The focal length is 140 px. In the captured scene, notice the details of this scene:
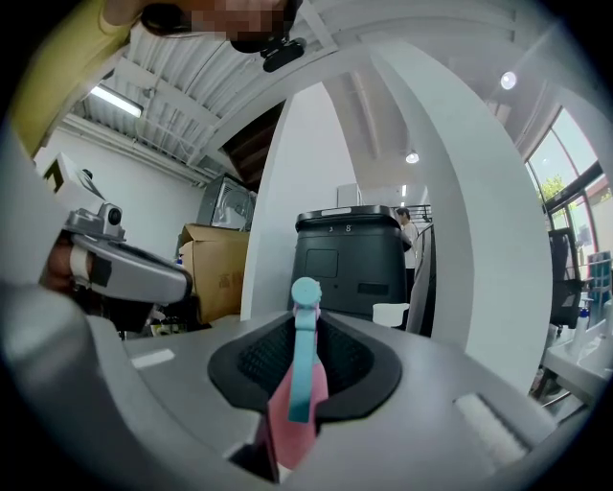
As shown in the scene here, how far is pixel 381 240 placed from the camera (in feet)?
1.77

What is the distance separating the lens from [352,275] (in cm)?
54.9

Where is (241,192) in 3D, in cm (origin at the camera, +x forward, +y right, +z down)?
(155.7, -77.3, -60.0)

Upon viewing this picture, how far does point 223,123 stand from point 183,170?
1.50 meters

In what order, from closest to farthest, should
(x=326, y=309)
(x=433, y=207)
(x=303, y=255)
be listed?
(x=433, y=207)
(x=326, y=309)
(x=303, y=255)

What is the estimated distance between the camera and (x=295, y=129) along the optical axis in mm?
1002

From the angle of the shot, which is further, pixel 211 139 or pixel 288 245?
pixel 211 139

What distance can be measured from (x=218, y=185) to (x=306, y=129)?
3.490ft

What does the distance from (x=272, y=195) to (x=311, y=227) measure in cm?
32.8

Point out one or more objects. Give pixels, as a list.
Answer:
- teal trigger (303,360)

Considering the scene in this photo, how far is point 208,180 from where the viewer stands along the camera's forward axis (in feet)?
7.92

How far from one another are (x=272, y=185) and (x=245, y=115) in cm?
126.5

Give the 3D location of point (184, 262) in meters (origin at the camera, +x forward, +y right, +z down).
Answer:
(0.702, -0.733, 0.112)

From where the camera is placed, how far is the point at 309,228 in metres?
0.70

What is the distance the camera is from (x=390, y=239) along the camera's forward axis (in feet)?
1.76

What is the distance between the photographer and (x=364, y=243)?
560mm

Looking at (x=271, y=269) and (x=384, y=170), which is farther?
(x=384, y=170)

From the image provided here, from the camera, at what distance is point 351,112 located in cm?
334.4
